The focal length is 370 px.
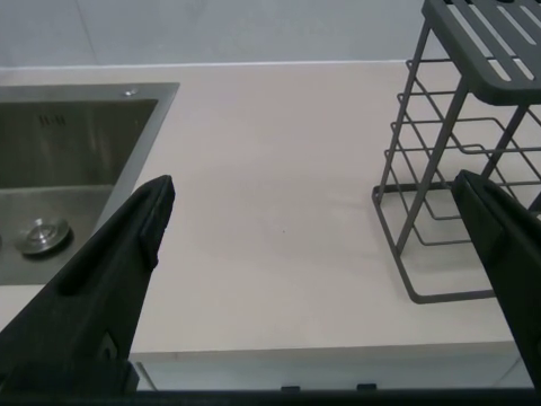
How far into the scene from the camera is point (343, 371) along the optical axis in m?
0.32

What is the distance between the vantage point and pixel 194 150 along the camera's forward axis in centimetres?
43.6

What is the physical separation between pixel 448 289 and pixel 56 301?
12.72 inches

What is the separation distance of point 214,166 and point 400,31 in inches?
17.57

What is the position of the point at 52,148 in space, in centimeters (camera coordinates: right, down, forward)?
(-36.4, -9.1, 62.9)

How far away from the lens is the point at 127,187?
15.58 inches

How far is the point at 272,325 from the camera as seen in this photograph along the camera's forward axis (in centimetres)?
30.5

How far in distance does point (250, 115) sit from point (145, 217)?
40.6 centimetres

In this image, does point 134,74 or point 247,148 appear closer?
point 247,148

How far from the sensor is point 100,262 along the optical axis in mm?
89

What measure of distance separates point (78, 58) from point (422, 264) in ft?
2.19

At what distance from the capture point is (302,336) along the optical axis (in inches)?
11.74

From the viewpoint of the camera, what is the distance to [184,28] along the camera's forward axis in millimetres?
635

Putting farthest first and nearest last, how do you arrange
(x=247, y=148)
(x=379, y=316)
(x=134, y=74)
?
(x=134, y=74), (x=247, y=148), (x=379, y=316)

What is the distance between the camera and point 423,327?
29.7 cm

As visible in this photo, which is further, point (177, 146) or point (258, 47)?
point (258, 47)

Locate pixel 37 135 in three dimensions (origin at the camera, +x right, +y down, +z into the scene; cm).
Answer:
(-38.1, -10.9, 61.8)

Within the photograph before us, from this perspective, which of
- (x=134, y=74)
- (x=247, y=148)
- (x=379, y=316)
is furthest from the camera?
(x=134, y=74)

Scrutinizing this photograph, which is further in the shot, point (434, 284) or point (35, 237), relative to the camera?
point (35, 237)

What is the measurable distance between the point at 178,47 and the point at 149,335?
52.3 centimetres

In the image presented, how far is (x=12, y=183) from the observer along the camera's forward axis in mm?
659

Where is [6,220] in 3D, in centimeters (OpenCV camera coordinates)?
(-42.6, 2.9, 60.8)

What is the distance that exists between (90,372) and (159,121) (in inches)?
17.83
